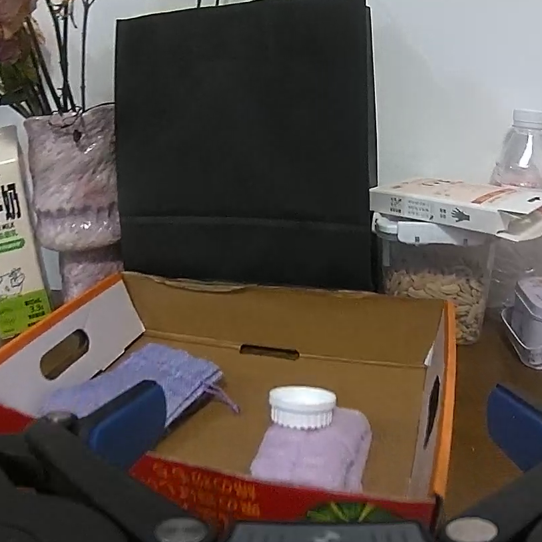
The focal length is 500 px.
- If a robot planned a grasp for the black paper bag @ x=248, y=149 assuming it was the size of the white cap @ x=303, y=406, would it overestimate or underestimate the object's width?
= underestimate
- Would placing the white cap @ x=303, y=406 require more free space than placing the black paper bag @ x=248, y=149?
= no
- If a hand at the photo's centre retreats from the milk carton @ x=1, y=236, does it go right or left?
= right
